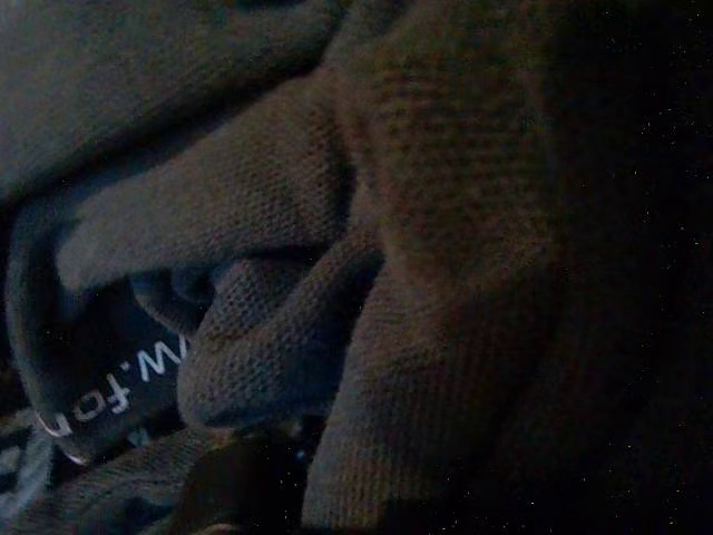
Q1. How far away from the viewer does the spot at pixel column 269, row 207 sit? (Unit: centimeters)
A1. 6.2 centimeters

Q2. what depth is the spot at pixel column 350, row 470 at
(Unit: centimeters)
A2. 6.3 centimeters

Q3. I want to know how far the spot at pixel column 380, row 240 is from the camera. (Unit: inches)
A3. 2.4 inches

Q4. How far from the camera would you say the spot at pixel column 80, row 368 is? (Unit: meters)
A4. 0.093 meters

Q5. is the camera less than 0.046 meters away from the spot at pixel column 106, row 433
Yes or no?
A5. no

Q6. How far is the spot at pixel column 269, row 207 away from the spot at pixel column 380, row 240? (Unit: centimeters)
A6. 1.6 centimeters

